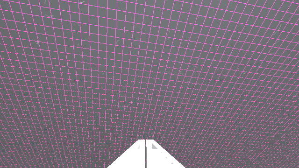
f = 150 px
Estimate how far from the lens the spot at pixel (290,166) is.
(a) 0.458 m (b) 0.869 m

a

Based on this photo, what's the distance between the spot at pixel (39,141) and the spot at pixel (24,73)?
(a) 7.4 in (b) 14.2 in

a

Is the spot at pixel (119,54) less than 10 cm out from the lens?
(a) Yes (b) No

b

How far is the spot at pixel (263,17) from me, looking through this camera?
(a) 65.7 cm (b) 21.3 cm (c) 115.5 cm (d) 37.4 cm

b

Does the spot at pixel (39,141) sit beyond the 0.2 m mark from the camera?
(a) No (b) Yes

b

